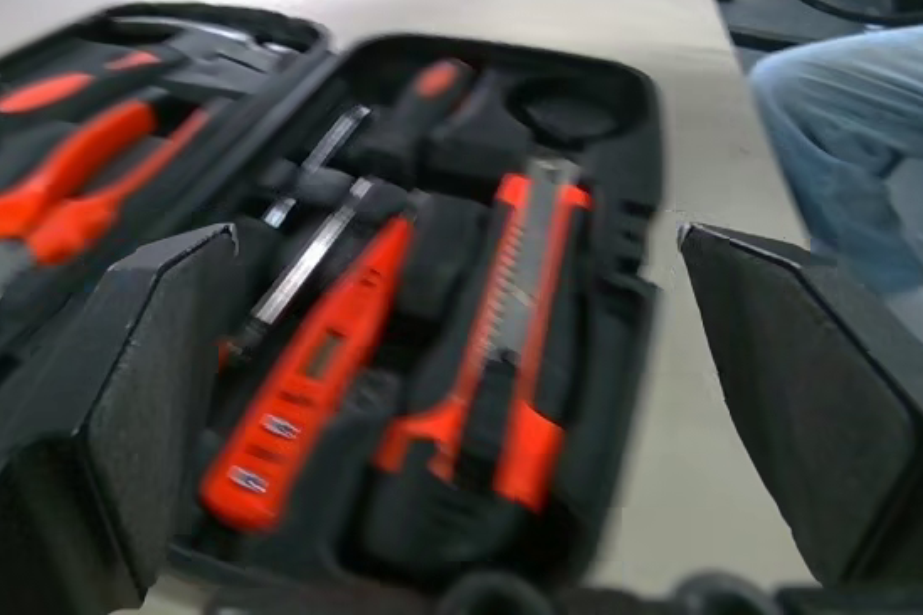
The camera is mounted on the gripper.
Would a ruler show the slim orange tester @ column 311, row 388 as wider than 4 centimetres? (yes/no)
No

